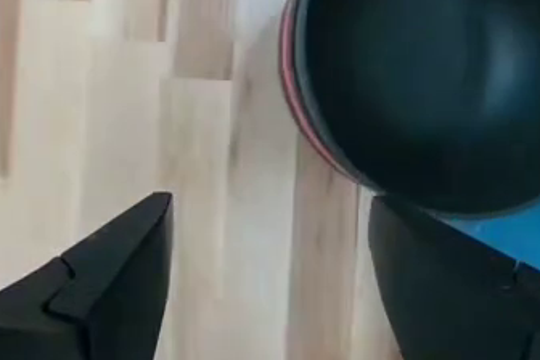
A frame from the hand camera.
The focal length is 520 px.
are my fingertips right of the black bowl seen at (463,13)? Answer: no
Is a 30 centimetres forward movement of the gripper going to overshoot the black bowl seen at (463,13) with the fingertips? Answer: yes
